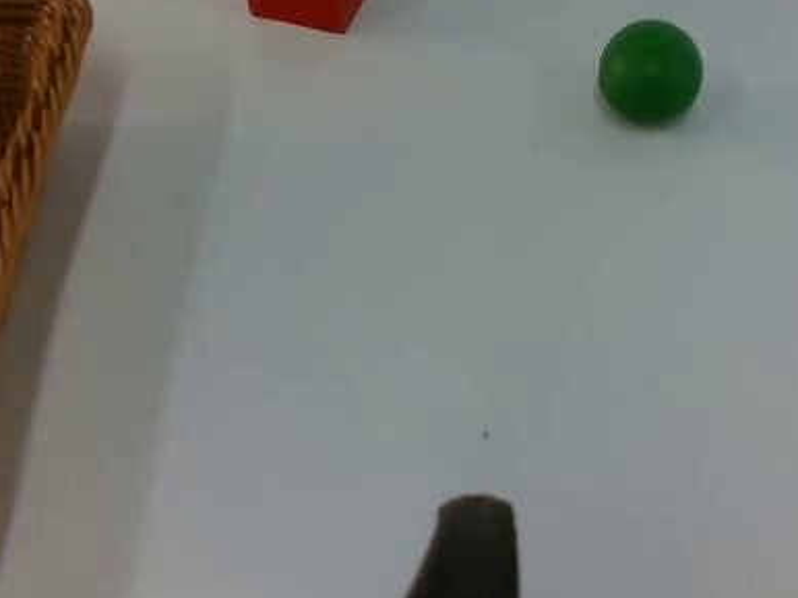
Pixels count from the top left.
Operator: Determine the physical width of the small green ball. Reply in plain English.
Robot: It measures about 1.7 in.
